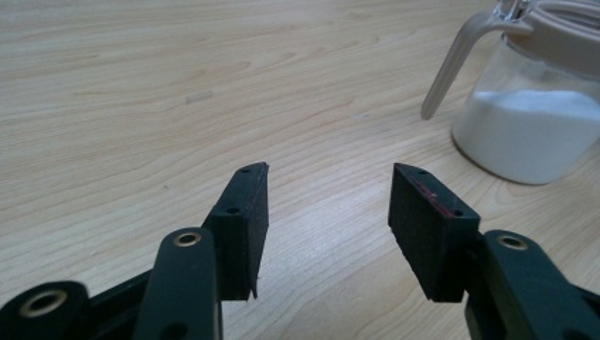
Depth reading at the surface at x=24, y=285? Answer: Along the camera's viewing axis, the surface at x=24, y=285 is 6.5 inches out.
How far away does the surface at x=583, y=126 sit from the point where this was shot? Answer: The z-distance from the camera to the surface at x=583, y=126 is 9.2 inches.
Estimate the camera's range to the surface at x=409, y=218. Answer: The distance between the lens and the surface at x=409, y=218 is 3.6 inches.
